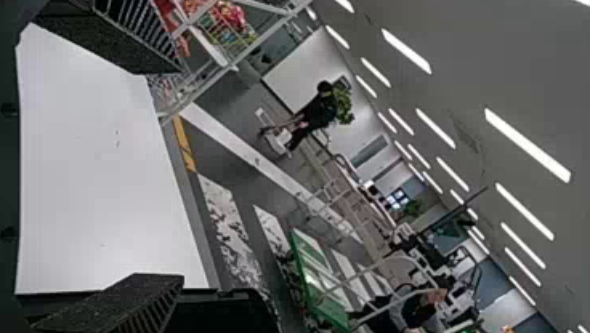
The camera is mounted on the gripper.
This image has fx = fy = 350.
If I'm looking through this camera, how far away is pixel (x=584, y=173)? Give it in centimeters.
333.5
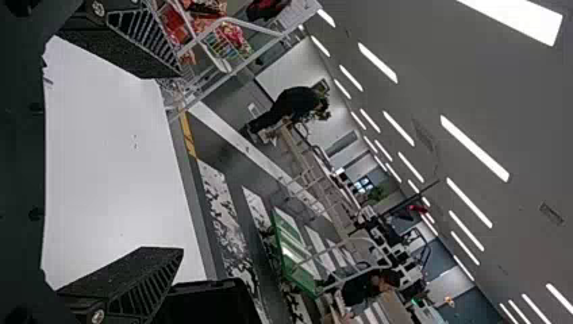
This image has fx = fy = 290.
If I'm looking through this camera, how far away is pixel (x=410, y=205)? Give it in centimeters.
652.9
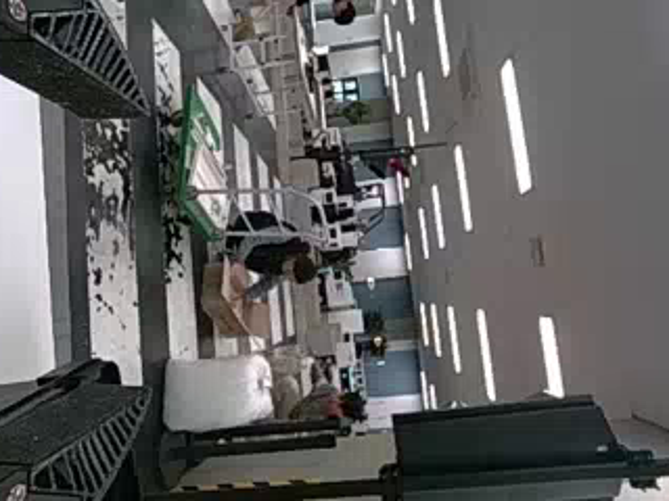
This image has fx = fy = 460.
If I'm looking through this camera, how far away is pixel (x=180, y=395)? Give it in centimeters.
228.8
